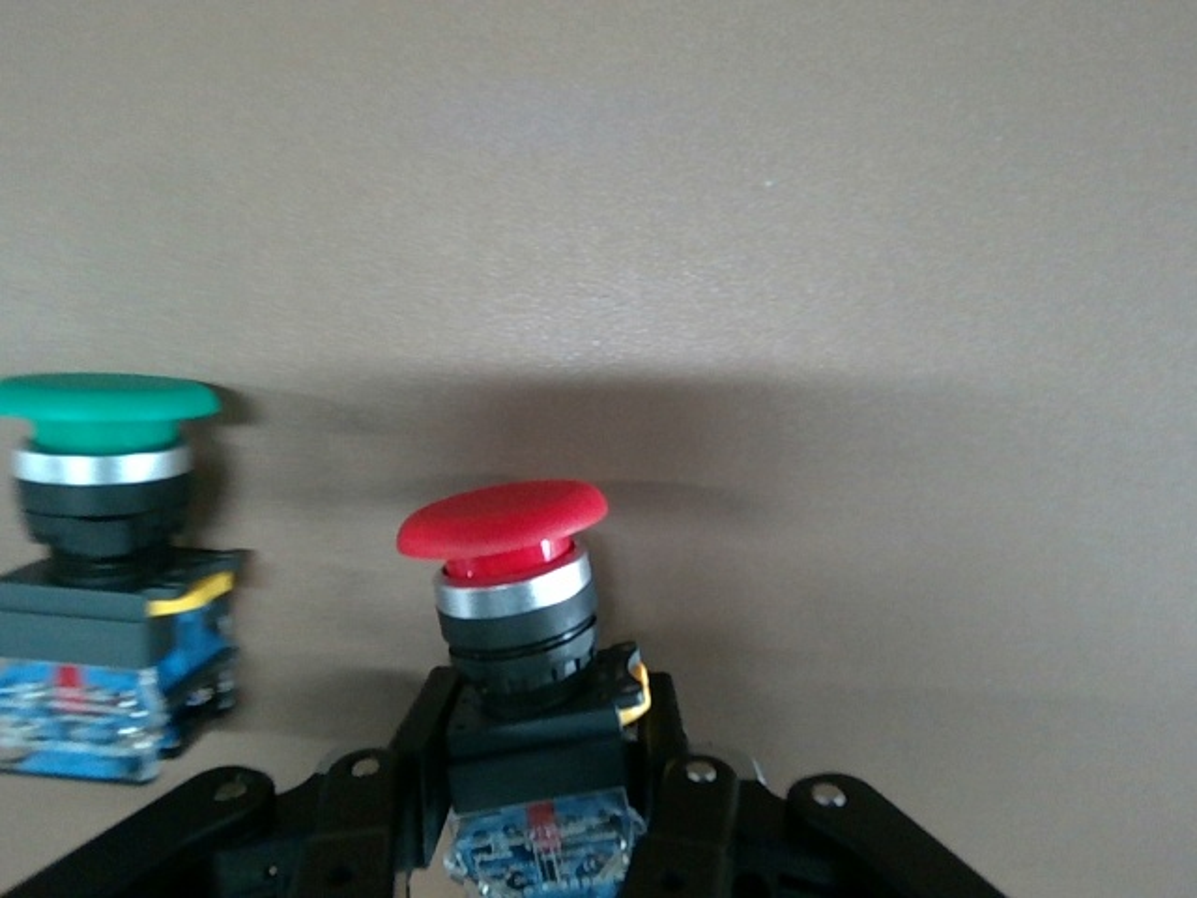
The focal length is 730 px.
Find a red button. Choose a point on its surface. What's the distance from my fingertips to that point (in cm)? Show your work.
Where the fingertips would meet: at (555, 715), depth ≈ 16.4 cm
Red button: at (505, 521), depth ≈ 12.6 cm
Ahead = object depth - fingertip depth = 12.6 - 16.4 = -3.8 cm
Right of the fingertips ≈ -0.6 cm
Down from the fingertips ≈ -4.8 cm
Distance = √(ahead² + right² + down²) = √((-3.8)² + (-0.6)² + (-4.8)²) = 6.2 cm
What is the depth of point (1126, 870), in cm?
16.2
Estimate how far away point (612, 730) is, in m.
0.13
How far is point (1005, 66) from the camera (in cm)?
14.4
